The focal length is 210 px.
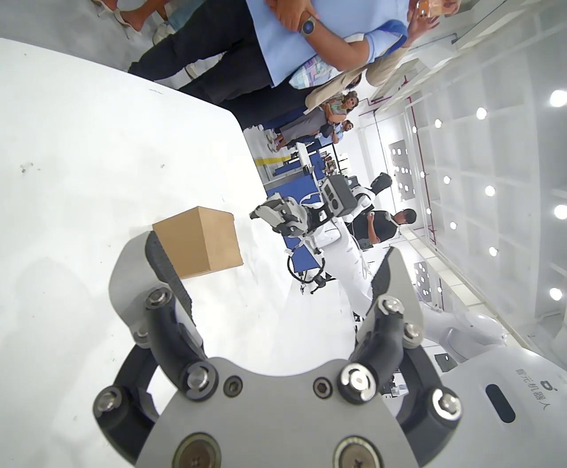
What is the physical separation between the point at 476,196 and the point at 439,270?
2355 millimetres

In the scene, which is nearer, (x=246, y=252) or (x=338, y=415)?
(x=338, y=415)

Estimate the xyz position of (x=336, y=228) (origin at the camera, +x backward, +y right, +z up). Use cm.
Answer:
(-50.8, 14.6, 2.5)

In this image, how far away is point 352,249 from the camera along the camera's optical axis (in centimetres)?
52.5

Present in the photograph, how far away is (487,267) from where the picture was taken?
553.5cm

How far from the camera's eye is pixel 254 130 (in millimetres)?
3106

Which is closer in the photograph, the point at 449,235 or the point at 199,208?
the point at 199,208

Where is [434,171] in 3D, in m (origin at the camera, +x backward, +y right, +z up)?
(-6.386, 4.945, 2.109)

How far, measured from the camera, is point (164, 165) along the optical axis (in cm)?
33.3

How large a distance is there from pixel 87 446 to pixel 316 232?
1.413 ft

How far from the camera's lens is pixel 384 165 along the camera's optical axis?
261.28 inches

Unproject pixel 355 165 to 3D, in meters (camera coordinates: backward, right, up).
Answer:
(-6.568, 2.490, 2.296)

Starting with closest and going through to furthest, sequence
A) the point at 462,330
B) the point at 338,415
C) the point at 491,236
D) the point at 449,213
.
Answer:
the point at 338,415 → the point at 462,330 → the point at 491,236 → the point at 449,213

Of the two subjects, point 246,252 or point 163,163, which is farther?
point 246,252

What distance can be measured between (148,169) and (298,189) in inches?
41.05

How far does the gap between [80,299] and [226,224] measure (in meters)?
0.182

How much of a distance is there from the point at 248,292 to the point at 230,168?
0.316m

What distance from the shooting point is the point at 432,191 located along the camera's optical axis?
6.601 metres

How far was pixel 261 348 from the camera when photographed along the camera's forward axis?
0.460 m

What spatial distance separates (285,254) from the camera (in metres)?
0.771

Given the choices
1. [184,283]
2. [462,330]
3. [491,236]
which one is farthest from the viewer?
[491,236]

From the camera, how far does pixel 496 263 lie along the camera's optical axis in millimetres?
5305

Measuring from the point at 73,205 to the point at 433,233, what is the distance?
331.00 inches
